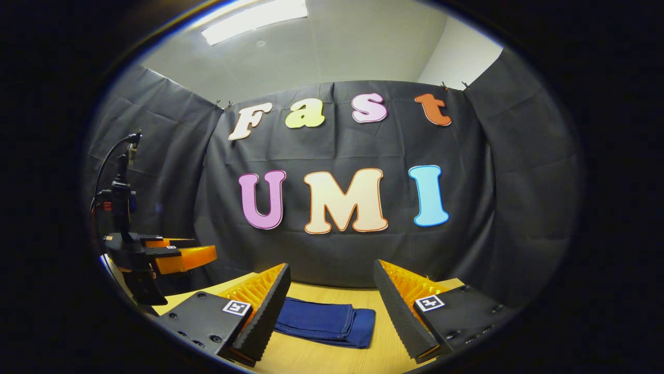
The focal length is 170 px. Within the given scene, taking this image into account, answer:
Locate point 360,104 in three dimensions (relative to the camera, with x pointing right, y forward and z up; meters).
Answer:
(0.155, 0.807, 0.547)

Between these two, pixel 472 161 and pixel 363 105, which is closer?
pixel 472 161

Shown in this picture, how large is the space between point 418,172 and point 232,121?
117.8 cm

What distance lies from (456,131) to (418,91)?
378 mm

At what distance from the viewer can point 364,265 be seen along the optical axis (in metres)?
0.644

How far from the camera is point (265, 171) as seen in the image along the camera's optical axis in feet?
2.604

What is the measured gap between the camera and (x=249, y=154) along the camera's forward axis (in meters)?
0.825

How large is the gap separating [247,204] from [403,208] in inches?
29.19

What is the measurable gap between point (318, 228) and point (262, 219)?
28.6 cm

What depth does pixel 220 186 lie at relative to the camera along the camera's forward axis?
0.791m

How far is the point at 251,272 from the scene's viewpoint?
0.737 meters

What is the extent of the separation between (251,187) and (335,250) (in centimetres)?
53.2

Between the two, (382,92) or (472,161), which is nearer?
(472,161)

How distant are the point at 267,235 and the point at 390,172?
669 millimetres

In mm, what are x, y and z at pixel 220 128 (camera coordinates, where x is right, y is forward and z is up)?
(-777, 888, 493)

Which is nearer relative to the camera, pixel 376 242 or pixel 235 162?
pixel 376 242

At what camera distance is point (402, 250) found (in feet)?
2.026

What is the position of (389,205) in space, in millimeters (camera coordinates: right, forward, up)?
(238, 667, -71)

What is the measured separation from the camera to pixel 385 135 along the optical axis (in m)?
0.742

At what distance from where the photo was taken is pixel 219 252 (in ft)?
2.502

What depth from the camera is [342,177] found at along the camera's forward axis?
73.1 cm
